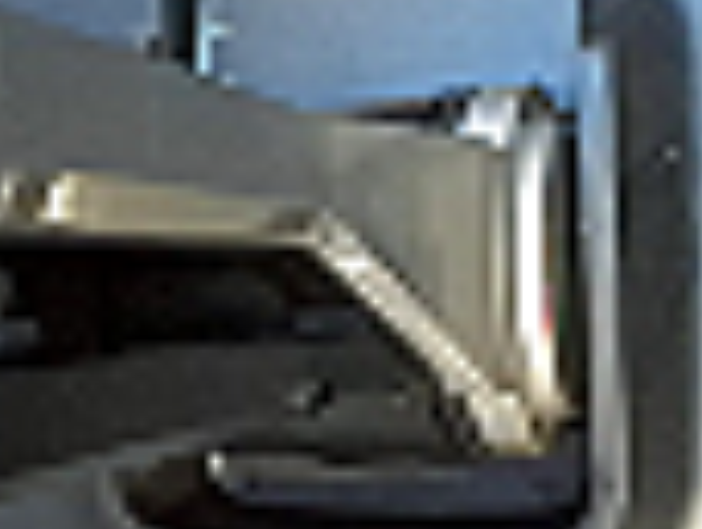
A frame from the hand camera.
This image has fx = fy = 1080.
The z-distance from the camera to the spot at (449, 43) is 0.46 meters.
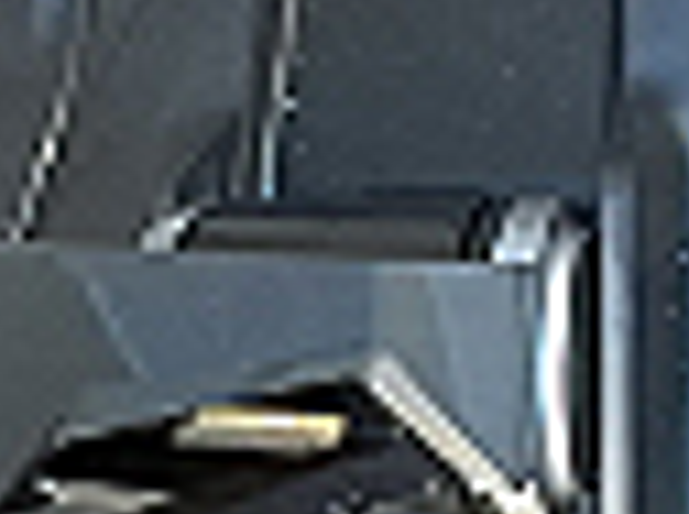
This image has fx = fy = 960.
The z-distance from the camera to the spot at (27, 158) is 0.55 meters.
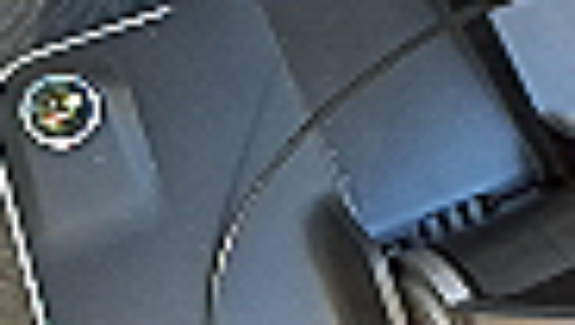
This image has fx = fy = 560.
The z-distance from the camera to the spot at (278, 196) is 0.42 meters.
